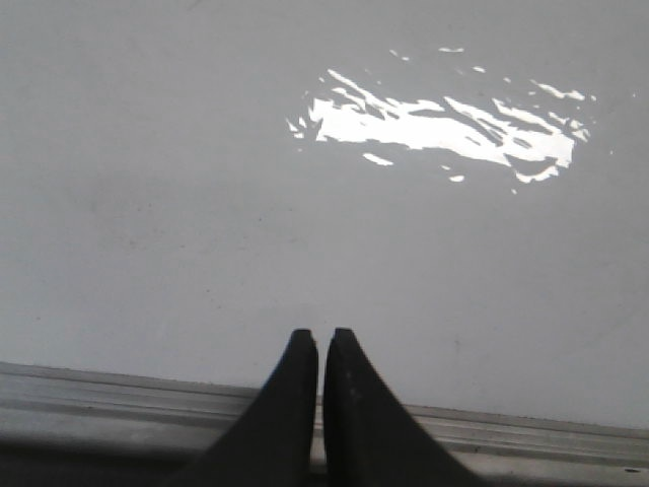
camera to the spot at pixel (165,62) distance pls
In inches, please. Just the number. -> 6.6
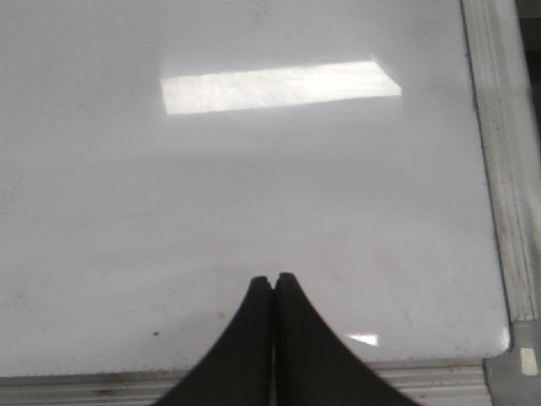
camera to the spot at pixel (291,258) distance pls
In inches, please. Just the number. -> 6.2
